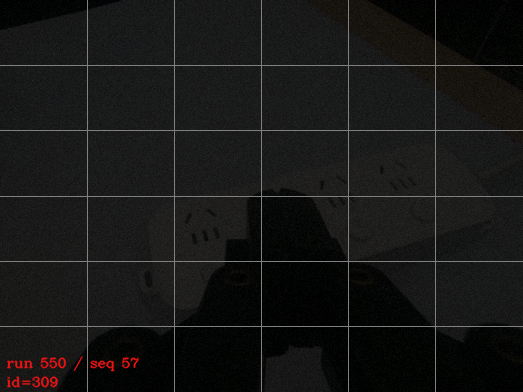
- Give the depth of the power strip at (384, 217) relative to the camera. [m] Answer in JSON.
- {"result_m": 0.211}
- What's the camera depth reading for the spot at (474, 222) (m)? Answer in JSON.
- {"result_m": 0.212}
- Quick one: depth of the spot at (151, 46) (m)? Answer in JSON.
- {"result_m": 0.368}
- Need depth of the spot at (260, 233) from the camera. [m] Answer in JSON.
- {"result_m": 0.083}
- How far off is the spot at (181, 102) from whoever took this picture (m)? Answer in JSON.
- {"result_m": 0.316}
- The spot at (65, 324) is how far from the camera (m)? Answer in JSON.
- {"result_m": 0.196}
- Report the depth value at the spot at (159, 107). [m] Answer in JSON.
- {"result_m": 0.311}
